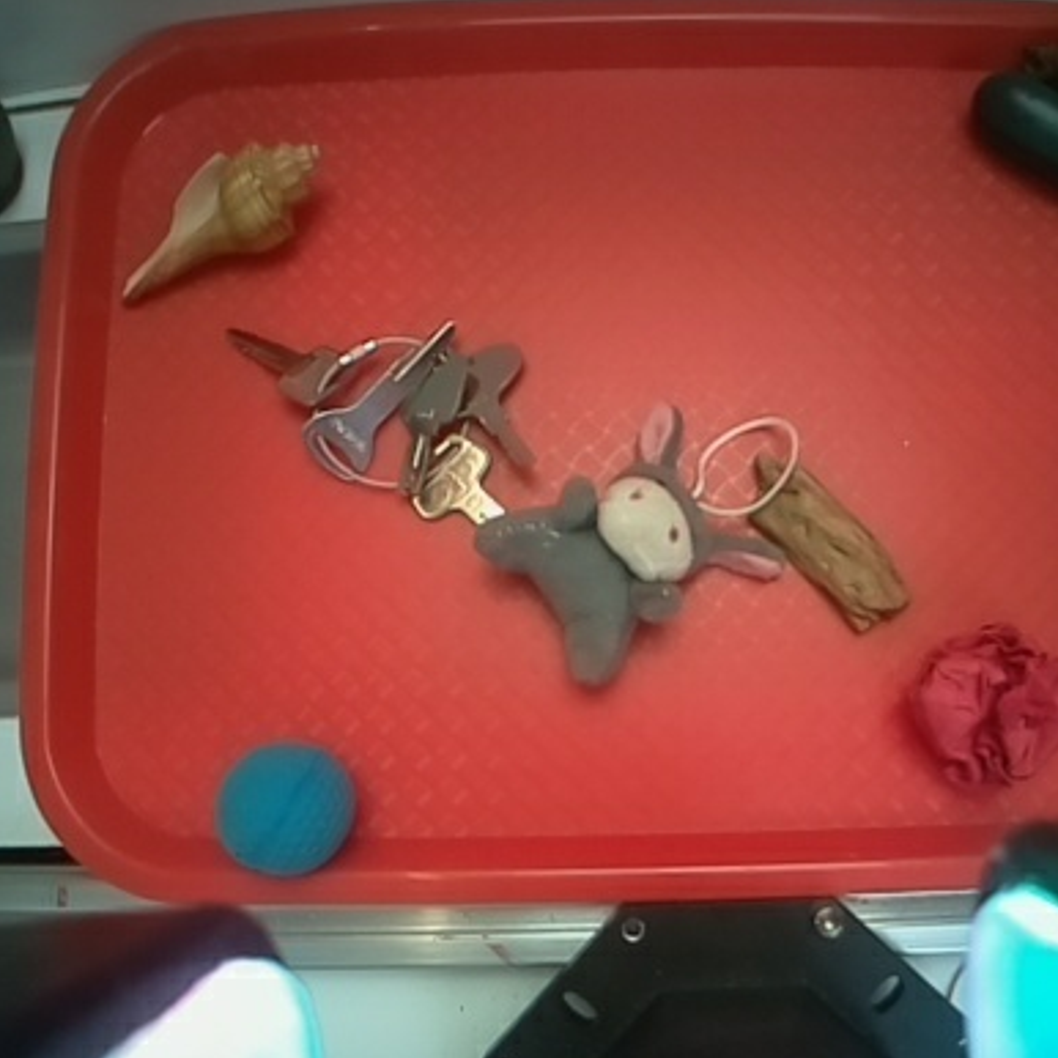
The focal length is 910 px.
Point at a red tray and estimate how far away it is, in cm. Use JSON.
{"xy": [916, 297], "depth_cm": 31.4}
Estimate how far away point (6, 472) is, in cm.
31.6
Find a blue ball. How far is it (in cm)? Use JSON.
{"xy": [286, 807], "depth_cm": 27.4}
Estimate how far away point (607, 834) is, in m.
0.299
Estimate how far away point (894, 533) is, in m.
0.306
